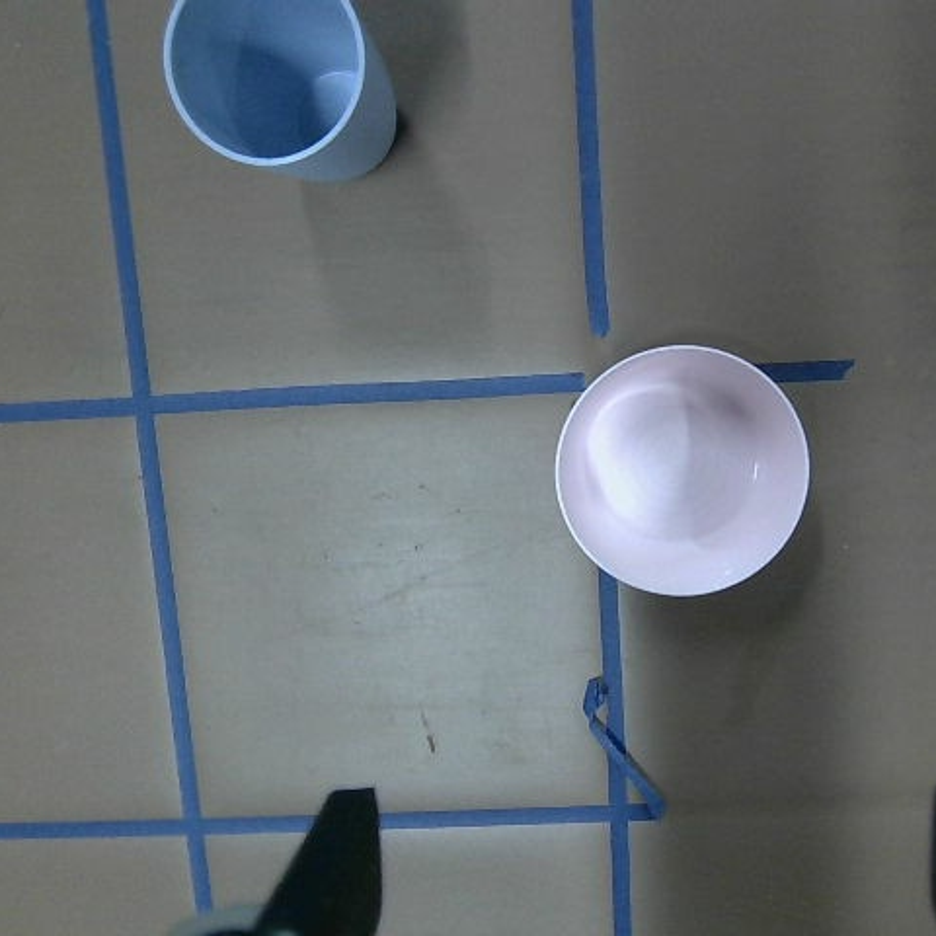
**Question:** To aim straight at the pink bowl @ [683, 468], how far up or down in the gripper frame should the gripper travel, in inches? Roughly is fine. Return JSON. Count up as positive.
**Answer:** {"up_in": 1}

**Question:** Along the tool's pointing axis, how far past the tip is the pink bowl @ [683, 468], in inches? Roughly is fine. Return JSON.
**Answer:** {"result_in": 12}

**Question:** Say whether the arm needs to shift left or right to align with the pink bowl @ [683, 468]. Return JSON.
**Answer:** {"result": "right"}

